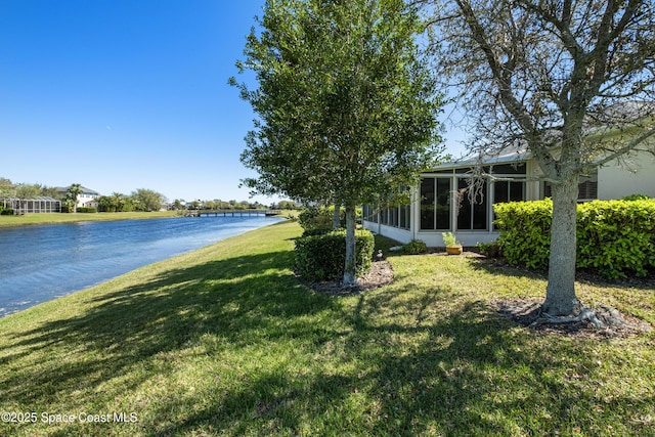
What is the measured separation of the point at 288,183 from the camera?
697cm

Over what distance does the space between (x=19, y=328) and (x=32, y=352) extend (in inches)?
95.6

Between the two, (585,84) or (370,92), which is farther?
(370,92)

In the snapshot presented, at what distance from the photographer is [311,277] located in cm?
707

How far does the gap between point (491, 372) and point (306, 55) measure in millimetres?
5394

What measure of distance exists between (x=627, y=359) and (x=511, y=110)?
10.9 feet

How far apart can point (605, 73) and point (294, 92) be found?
466 centimetres

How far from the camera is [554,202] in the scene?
4.12m

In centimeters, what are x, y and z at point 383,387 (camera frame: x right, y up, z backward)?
(55, -165, -286)

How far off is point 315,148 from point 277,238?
1295cm

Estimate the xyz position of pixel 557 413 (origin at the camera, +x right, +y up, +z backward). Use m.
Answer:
(1.86, -1.58, -2.36)

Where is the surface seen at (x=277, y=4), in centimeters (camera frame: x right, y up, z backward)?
(-107, 462, -630)

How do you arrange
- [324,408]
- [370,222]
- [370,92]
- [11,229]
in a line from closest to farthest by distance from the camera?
[324,408] → [370,92] → [370,222] → [11,229]

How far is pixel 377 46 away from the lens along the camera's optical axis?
515cm

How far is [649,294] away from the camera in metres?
4.74

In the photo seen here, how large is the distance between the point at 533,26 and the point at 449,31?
1.43 m

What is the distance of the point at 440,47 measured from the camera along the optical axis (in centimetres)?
570

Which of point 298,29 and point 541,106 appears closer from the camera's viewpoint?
point 541,106

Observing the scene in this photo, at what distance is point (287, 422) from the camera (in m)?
2.51

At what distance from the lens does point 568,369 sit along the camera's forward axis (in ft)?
9.43

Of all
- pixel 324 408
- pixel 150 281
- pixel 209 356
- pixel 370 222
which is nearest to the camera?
pixel 324 408

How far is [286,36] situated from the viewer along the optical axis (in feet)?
20.7

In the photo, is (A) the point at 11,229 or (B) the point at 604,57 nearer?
(B) the point at 604,57
